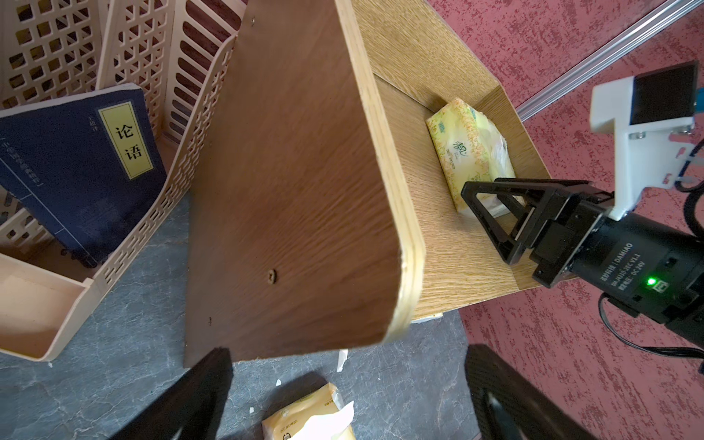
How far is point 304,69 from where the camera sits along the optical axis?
0.386ft

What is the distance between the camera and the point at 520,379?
0.242 feet

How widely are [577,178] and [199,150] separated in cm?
85.2

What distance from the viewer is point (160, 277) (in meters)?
0.355

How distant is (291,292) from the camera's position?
0.360 ft

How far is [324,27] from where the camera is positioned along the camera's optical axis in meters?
0.105

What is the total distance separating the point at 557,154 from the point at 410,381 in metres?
0.677

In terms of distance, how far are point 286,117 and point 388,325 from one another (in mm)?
107

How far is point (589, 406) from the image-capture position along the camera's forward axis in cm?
58.3

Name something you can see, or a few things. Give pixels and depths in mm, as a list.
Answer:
- pale yellow-green tissue box (465, 151): 279 mm
- dark blue book (76, 164): 253 mm

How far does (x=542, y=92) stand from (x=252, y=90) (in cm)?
82.3

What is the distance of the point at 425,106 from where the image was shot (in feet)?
1.148

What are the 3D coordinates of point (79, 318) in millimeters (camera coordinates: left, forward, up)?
(291, 265, -101)

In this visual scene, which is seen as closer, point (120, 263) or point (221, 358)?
point (221, 358)

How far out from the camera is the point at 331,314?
8.6 cm

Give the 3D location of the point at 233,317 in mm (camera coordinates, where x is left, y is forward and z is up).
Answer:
(83, 175, -66)

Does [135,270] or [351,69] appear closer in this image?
[351,69]
